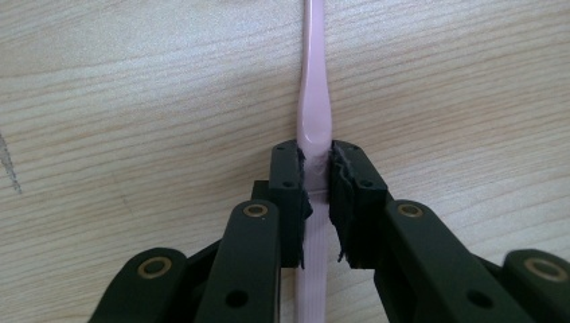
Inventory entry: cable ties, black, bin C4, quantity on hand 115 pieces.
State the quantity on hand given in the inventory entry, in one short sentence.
The quantity on hand is 115 pieces.

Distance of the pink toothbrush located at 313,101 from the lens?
around 10.0 cm

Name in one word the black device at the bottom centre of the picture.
Gripper

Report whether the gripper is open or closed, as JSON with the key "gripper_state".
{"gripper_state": "closed"}

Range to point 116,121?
around 10.2 cm

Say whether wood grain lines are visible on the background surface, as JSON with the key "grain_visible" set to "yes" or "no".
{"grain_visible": "yes"}

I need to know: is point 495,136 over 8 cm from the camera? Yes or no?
yes

